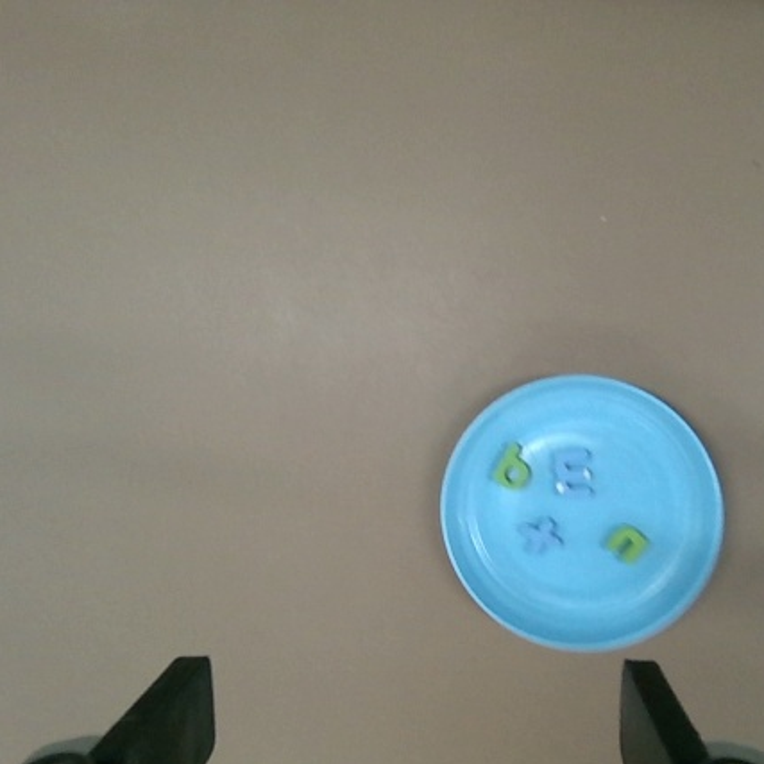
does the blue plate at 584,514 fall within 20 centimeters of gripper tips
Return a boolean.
False
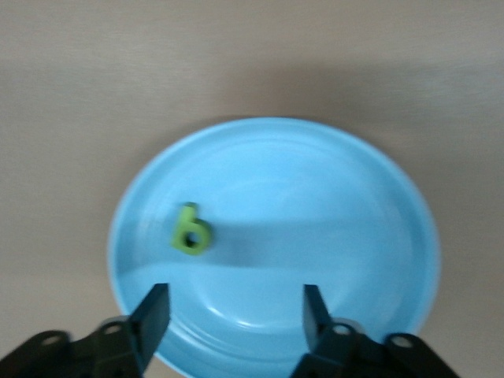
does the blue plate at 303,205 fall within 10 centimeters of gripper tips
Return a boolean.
True
